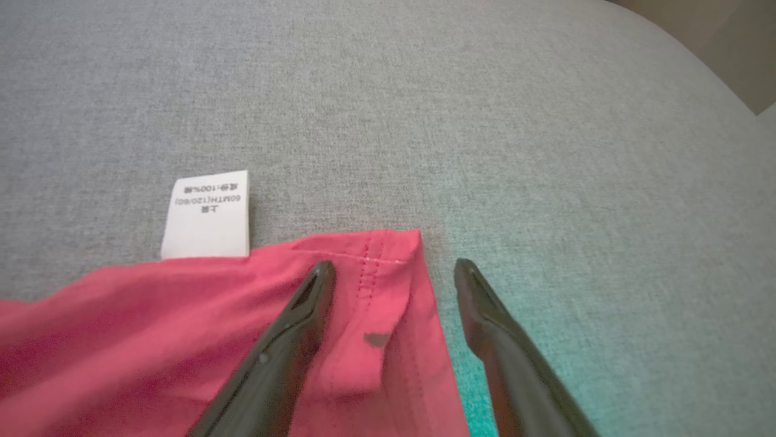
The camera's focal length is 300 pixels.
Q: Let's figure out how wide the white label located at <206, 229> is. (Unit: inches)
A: ~1.1 inches
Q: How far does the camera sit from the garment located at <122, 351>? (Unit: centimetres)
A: ~8.2 centimetres
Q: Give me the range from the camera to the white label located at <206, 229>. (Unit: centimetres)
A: ~10.2 centimetres
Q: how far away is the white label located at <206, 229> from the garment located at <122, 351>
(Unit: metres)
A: ~0.041 metres
